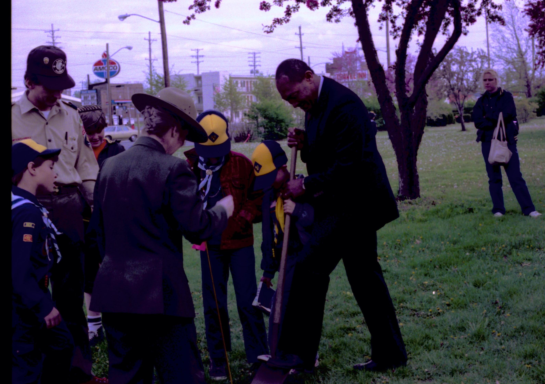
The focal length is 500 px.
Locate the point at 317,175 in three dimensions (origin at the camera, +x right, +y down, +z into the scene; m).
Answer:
(0.31, -0.12, 3.52)

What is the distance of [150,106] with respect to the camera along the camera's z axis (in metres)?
2.67

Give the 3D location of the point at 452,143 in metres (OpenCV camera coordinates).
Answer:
(9.09, -2.45, 25.29)

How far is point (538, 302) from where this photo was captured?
4.56 metres

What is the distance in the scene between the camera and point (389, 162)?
1825 cm

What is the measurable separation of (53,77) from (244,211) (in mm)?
1756

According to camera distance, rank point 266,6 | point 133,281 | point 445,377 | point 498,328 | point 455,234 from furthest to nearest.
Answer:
point 266,6 → point 455,234 → point 498,328 → point 445,377 → point 133,281

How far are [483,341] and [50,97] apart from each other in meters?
3.86

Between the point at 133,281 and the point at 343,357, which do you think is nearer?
the point at 133,281

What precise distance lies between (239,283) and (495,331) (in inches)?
84.6

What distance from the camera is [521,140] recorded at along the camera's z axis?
22247 millimetres

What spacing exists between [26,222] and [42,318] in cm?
60

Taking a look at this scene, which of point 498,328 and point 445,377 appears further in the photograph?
point 498,328

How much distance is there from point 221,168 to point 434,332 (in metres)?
2.27

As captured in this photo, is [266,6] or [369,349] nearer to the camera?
[369,349]

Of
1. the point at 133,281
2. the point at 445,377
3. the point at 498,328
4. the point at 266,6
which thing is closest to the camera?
the point at 133,281

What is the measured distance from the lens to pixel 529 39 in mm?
41547

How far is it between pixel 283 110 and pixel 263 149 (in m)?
41.5

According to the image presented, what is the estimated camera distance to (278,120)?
43307mm

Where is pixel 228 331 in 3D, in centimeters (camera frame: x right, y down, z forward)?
(-38, 120, 433)

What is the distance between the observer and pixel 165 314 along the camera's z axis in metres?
2.51

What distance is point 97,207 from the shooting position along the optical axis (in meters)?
2.73

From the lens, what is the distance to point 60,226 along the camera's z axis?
3.78 meters
